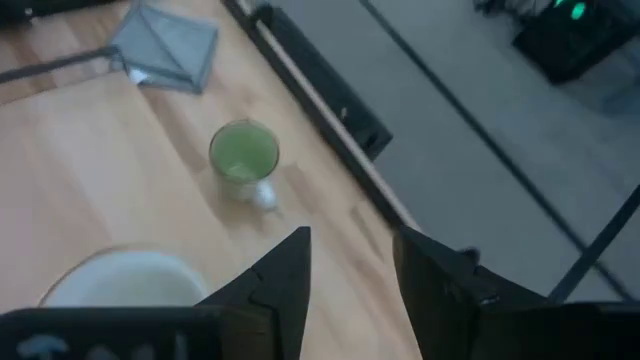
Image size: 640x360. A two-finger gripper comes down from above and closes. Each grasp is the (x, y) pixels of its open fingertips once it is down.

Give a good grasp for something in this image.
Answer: [[219, 186], [281, 163]]

